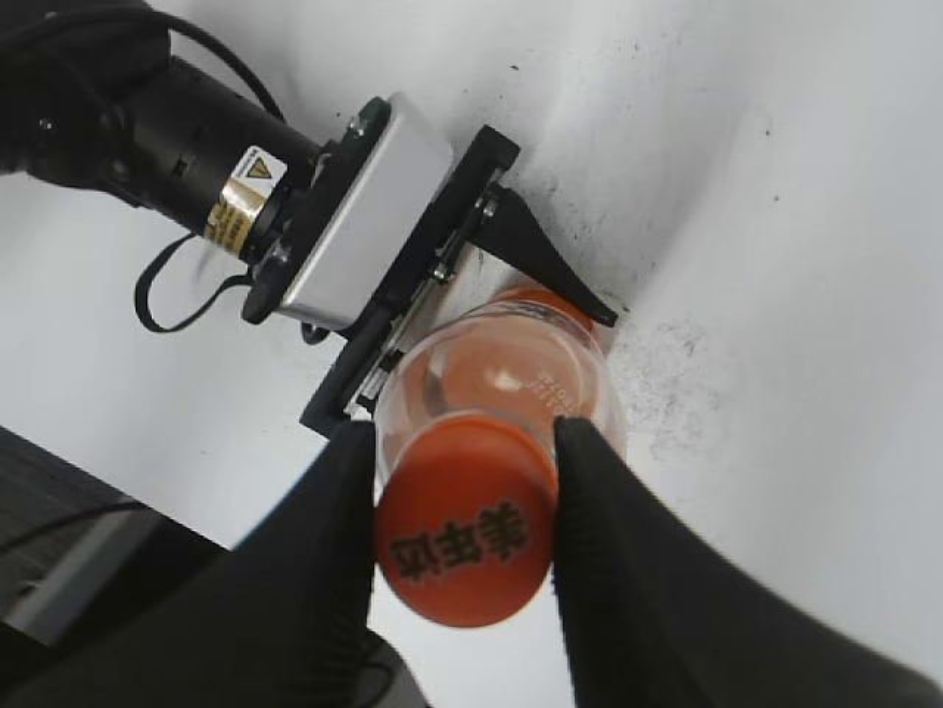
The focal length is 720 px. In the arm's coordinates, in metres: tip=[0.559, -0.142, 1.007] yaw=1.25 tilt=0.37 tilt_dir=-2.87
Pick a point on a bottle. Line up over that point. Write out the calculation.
Bottle: pixel (436, 534)
Where the gripper would land: (468, 479)
Error right in the picture ≈ -0.002 m
Error up in the picture ≈ -0.003 m
Picture right, in the arm's axes = (cos(yaw), sin(yaw)) = (cos(1.25), sin(1.25)) = (0.315, 0.949)
Picture up, in the arm's axes = (-sin(yaw), cos(yaw)) = (-0.949, 0.315)
Move = error right × picture right + error up × picture up = -0.002 × (0.315, 0.949) + (-0.003) × (-0.949, 0.315) = (0.002, -0.003) m
Goal = tip + move = (0.559, -0.142) + (0.002, -0.003) = (0.561, -0.145) m
Distance to move = √(0.002² + (-0.003)²) = 0.004 m
Lined up already (within 0.02 m)? 0.004 < 0.02, so yes
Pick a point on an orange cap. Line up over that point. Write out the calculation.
Orange cap: pixel (466, 508)
Where the gripper would land: (468, 479)
Error right in the picture ≈ 0.002 m
Error up in the picture ≈ 0.001 m
Picture right, in the arm's axes = (cos(yaw), sin(yaw)) = (cos(1.25), sin(1.25)) = (0.315, 0.949)
Picture up, in the arm's axes = (-sin(yaw), cos(yaw)) = (-0.949, 0.315)
Move = error right × picture right + error up × picture up = 0.002 × (0.315, 0.949) + 0.001 × (-0.949, 0.315) = (0.000, 0.002) m
Goal = tip + move = (0.559, -0.142) + (0.000, 0.002) = (0.559, -0.140) m
Distance to move = √(0.000² + 0.002²) = 0.002 m
Lined up already (within 0.02 m)? 0.002 < 0.02, so yes
